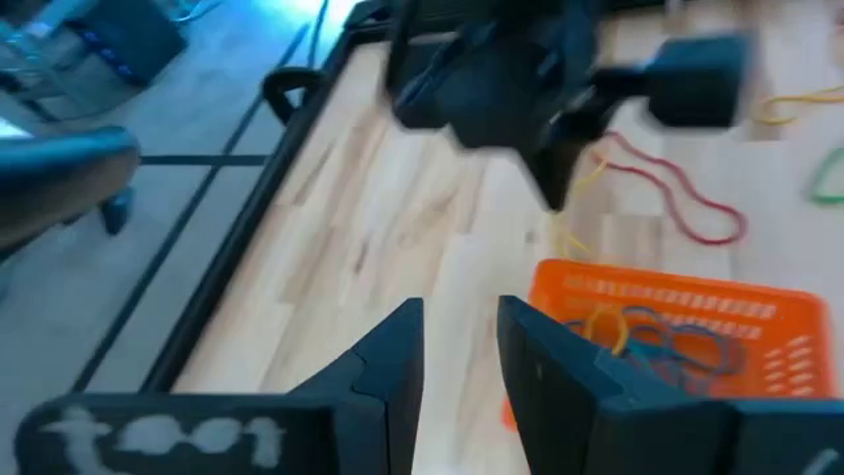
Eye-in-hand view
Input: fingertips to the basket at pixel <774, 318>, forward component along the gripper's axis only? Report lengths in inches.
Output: 4.8 inches
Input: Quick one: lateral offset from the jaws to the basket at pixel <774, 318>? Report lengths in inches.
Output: right: 7.6 inches
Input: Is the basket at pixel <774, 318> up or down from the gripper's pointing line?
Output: down
